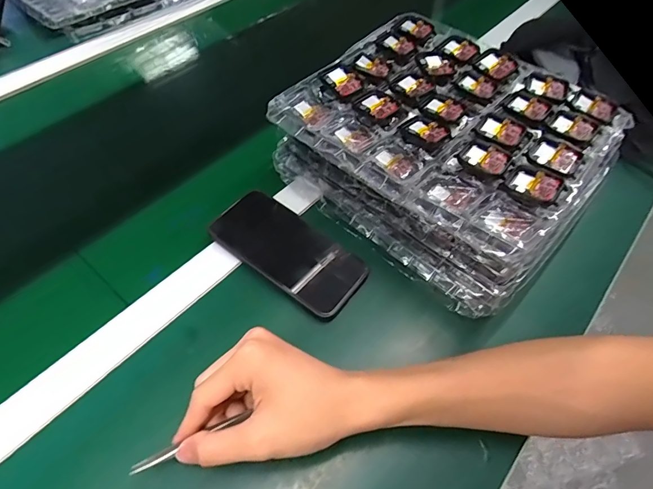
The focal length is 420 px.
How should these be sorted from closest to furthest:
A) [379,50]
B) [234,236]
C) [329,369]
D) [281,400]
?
[281,400] → [329,369] → [234,236] → [379,50]

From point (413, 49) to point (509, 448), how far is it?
16.96 inches

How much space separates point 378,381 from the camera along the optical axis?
0.311 meters

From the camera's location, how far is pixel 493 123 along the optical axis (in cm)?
41.2

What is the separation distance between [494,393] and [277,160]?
30.6 centimetres

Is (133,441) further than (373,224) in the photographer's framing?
No

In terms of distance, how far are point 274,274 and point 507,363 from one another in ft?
0.720

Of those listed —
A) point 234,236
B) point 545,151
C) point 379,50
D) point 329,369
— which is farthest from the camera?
point 379,50

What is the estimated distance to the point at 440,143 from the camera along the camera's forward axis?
407 millimetres

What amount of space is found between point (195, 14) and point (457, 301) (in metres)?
0.744

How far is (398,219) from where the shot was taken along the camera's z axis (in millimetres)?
393

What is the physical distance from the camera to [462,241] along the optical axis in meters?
0.357

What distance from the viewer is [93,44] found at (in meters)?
0.683

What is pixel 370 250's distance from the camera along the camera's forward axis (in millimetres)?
443

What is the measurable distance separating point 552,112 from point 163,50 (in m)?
0.667

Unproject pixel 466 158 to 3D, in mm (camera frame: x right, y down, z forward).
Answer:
(125, -77, 377)

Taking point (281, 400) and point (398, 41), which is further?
point (398, 41)

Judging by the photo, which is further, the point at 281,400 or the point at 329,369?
the point at 329,369

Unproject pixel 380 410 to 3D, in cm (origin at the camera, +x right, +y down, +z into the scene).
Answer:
(3.9, 11.9, 30.0)

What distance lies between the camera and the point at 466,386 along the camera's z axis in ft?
1.025

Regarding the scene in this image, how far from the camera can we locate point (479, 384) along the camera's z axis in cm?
31.3

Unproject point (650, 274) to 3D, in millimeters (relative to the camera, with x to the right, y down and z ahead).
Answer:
(863, 79, 1117)

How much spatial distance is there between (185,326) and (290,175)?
7.69 inches
